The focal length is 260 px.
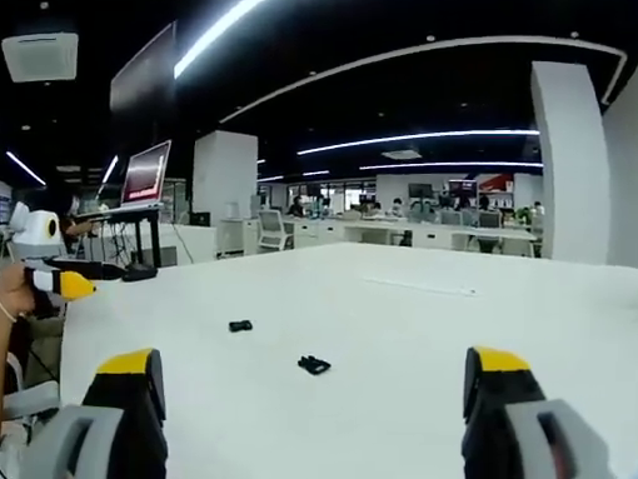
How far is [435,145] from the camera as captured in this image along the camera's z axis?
467.9 centimetres

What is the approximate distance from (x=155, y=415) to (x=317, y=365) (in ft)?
0.643

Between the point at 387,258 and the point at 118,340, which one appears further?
the point at 387,258

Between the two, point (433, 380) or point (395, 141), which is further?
point (395, 141)

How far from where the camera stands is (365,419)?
172 millimetres

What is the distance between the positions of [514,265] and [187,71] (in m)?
3.999

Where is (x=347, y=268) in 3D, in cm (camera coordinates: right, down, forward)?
(7.8, 8.0, 72.8)

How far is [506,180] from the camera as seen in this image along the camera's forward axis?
4290 millimetres

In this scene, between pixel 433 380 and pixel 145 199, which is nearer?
pixel 433 380

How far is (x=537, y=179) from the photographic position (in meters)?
3.922

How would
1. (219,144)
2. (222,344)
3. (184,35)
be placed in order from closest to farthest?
(222,344) < (184,35) < (219,144)

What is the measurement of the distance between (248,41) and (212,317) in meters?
3.143

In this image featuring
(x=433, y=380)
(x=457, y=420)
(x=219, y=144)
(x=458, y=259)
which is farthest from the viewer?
(x=219, y=144)

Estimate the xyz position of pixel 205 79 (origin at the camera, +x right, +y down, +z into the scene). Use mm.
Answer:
(-1621, -2318, 3033)

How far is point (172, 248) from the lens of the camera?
1956 mm

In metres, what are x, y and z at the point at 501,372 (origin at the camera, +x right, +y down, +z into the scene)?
(0.072, 0.052, 0.076)

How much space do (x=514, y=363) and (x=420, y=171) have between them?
5.612 m

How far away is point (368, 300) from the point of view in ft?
1.472

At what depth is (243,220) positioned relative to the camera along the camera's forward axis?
4.361 metres

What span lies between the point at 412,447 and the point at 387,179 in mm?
5403

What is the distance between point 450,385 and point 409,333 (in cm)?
11.6

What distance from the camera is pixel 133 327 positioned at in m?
0.291

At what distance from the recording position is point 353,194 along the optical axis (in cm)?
533.9
